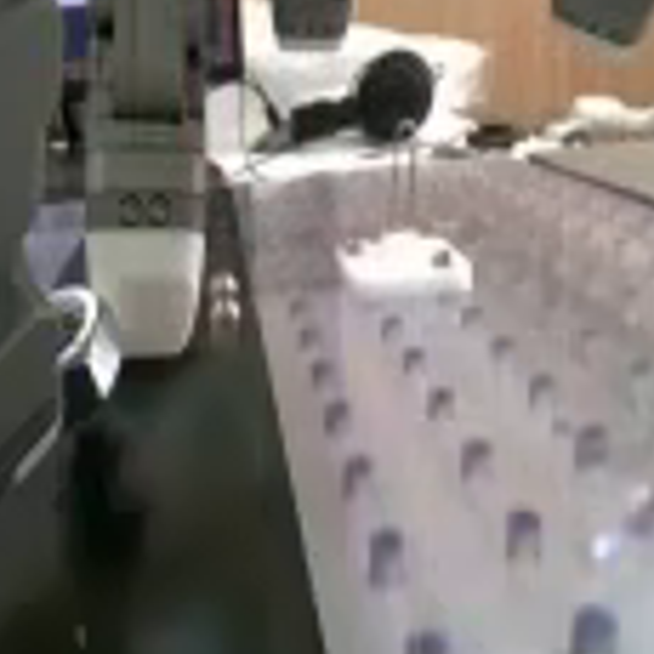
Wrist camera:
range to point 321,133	1090 mm
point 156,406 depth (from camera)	176 mm
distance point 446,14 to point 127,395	2669 mm
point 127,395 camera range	182 mm
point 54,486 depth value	147 mm
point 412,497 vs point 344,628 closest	Point 344,628
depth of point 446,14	2677 mm
